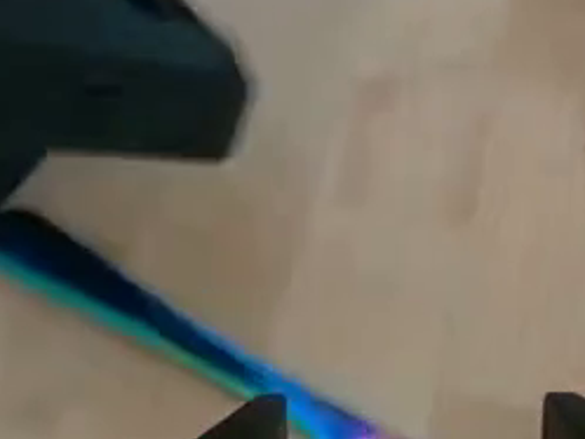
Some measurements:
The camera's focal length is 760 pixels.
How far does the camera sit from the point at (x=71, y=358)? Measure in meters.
0.202 meters

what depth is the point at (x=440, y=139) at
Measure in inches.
9.4 inches

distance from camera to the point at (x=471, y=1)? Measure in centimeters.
27.0 centimeters

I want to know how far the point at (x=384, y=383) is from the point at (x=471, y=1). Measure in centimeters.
14.5 centimeters

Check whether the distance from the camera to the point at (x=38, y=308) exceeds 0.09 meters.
yep

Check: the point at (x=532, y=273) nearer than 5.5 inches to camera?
nope

